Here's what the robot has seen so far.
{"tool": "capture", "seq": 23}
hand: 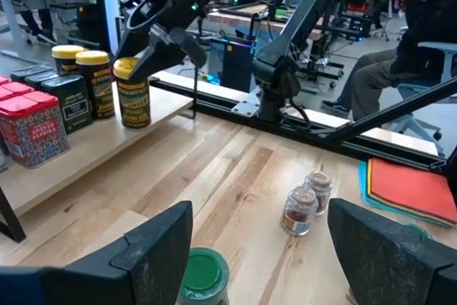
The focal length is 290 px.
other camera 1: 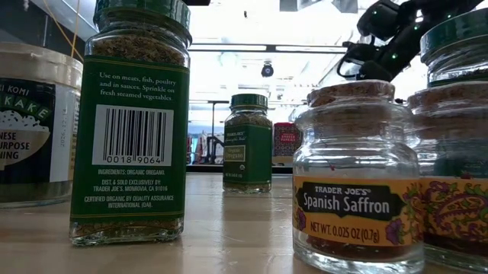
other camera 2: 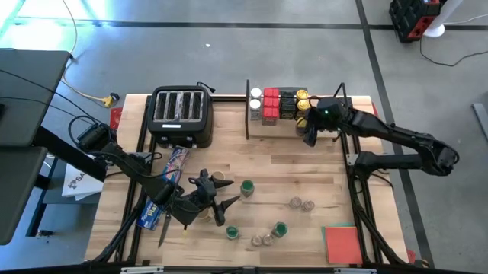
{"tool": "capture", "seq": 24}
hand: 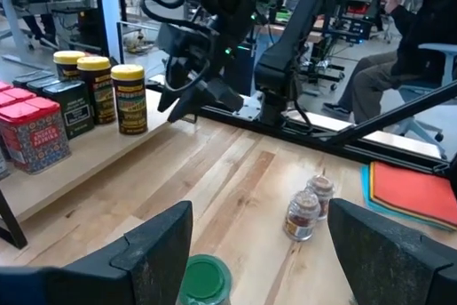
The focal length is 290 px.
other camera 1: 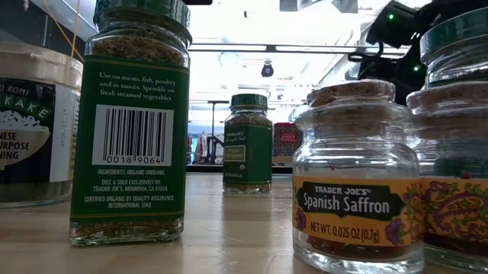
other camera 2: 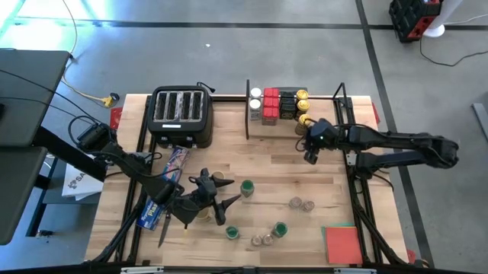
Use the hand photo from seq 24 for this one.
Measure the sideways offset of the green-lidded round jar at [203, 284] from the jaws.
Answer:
left by 0.03m
